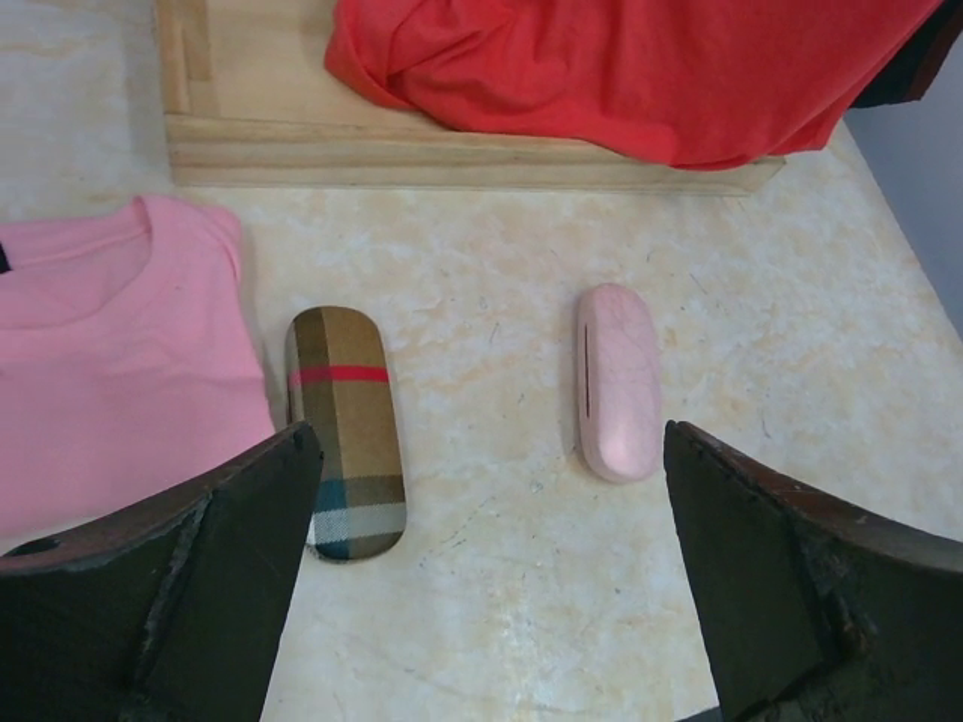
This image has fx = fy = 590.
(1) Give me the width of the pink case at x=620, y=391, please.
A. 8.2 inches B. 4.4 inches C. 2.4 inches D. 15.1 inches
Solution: C. 2.4 inches
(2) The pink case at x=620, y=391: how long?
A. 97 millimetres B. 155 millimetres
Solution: B. 155 millimetres
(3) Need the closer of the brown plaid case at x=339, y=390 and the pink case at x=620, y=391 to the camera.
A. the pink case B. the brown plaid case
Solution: B. the brown plaid case
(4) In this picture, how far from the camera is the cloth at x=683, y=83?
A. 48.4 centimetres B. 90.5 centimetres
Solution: A. 48.4 centimetres
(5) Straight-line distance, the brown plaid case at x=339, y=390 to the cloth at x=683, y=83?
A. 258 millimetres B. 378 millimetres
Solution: B. 378 millimetres
